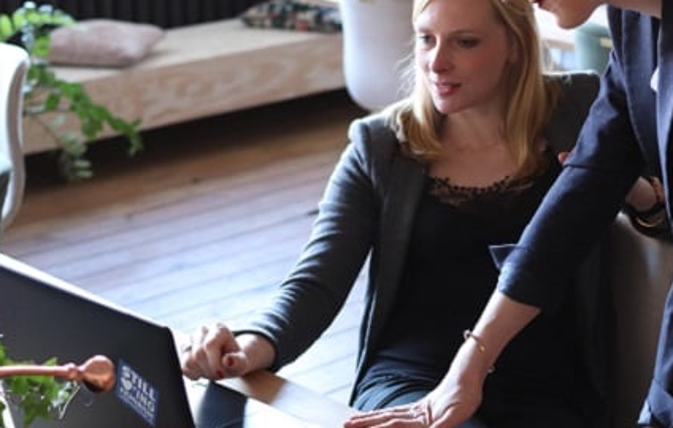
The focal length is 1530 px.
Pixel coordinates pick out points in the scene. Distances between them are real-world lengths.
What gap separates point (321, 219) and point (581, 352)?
1.46ft

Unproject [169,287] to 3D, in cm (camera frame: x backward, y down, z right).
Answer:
(-459, 22, -50)

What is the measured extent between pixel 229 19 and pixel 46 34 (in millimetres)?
1150

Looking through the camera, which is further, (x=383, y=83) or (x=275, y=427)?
(x=383, y=83)

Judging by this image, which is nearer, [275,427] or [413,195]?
[275,427]

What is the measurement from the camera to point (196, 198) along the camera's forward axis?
18.1 ft

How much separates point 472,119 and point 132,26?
3863 millimetres

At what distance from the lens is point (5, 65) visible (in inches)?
142

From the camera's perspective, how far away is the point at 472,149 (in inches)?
95.6

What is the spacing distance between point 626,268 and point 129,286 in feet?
8.50

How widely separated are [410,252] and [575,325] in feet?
0.91

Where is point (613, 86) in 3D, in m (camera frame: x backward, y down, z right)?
(-1.85, -0.16, 0.34)

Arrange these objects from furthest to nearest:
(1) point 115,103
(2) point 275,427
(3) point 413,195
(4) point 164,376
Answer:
(1) point 115,103
(3) point 413,195
(2) point 275,427
(4) point 164,376

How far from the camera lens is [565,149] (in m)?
2.40

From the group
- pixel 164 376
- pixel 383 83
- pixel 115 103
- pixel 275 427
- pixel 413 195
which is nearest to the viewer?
pixel 164 376

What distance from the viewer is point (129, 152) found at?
5.81 meters

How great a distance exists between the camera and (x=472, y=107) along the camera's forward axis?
7.97 ft

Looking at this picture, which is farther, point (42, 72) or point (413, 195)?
point (42, 72)

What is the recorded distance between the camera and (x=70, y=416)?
5.40 feet

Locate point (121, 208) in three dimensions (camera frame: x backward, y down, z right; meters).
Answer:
(-5.42, -0.02, -0.76)

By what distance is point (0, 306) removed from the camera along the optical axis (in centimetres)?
167

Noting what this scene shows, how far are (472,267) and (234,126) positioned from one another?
14.0 ft

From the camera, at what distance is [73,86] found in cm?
546
